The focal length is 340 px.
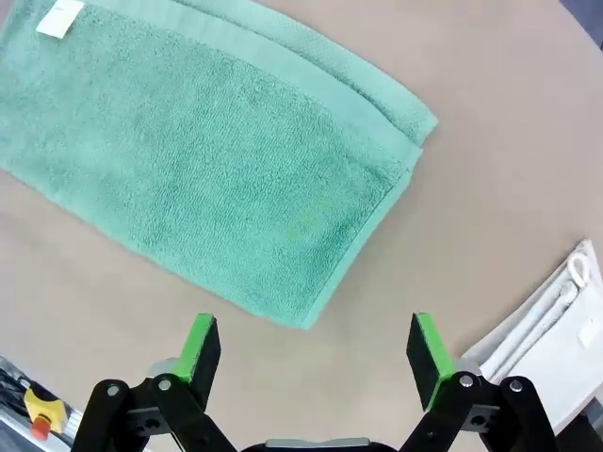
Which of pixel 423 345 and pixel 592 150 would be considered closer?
pixel 423 345

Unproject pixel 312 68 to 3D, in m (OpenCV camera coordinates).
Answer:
(0.006, -0.097, 0.190)

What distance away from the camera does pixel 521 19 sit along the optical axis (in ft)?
0.568

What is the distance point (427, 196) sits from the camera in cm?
21.7

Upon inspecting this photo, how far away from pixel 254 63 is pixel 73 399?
1.285 ft

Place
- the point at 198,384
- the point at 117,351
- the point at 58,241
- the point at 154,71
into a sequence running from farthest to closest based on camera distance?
the point at 117,351 > the point at 58,241 > the point at 154,71 > the point at 198,384

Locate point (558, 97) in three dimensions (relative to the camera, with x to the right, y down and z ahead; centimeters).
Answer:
(19.0, -9.9, 19.0)

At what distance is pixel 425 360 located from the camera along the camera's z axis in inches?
4.55

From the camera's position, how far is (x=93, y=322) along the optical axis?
25.6 cm

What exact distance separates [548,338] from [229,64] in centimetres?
34.1

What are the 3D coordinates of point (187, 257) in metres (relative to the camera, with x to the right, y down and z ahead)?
(-0.082, 0.019, 0.233)

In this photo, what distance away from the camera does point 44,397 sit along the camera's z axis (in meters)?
0.442

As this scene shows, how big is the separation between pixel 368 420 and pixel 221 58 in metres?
0.323

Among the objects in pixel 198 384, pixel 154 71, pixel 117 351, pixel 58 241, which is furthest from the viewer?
pixel 117 351

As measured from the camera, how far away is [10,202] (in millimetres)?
221

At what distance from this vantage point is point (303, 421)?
0.941 ft

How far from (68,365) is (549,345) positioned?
1.563ft

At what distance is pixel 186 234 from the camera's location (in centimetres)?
22.7

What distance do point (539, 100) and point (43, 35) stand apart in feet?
1.230

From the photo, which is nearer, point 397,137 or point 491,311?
point 397,137

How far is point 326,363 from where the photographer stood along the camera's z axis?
0.262 m

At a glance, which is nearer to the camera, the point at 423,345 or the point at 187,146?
the point at 423,345

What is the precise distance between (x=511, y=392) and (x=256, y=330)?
197 mm
